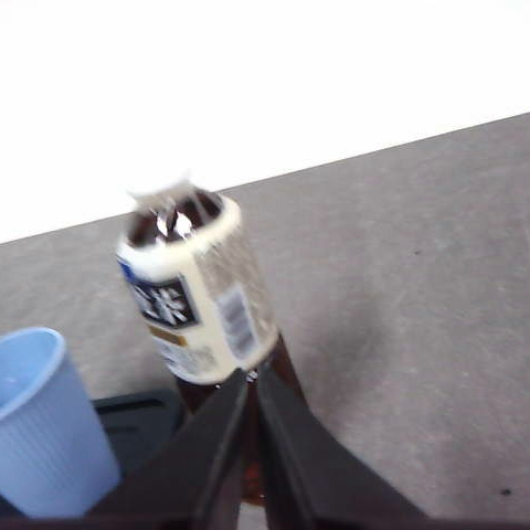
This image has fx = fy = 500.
To be level with the dark bottle at (195, 304), the gripper must still advance 9.8 centimeters.
To reach the dark bottle at (195, 304), the hand has to go left.
With respect to the fingers, the cup at (20, 426) is located on the left.
In this image, the depth of the cup at (20, 426) is roughly 25.6 centimeters.
In this camera frame, the fingers aim at the cup at (20, 426) once they move down.
